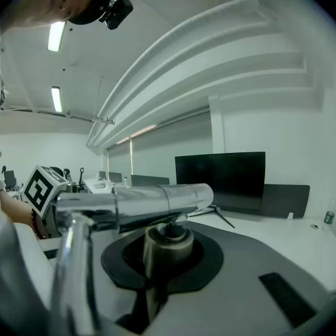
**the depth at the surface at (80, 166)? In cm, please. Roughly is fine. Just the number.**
295

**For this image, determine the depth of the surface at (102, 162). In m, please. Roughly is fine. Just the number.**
3.14

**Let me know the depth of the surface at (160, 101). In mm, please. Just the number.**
1169

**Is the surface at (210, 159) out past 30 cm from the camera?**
Yep

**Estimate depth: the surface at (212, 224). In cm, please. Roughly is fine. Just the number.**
56

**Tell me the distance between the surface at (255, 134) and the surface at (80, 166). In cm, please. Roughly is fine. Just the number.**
456

